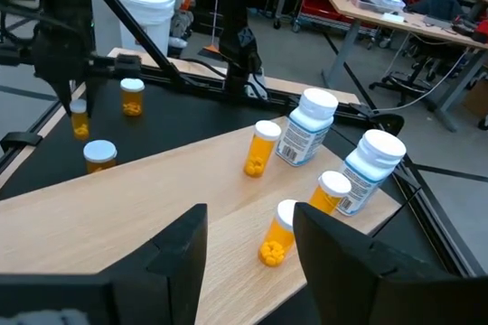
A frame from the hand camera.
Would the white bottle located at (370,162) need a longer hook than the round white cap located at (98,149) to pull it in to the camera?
No.
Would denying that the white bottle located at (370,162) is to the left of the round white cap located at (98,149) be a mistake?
No.
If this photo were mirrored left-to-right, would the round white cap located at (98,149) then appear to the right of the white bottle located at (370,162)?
Yes.
